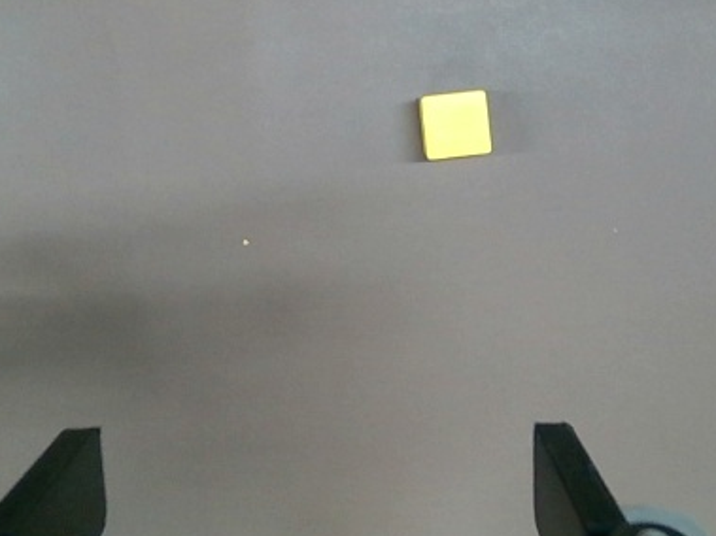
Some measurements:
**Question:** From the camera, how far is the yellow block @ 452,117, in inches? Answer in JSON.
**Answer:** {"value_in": 23}

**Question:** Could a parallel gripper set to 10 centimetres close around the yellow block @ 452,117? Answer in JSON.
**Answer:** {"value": true}

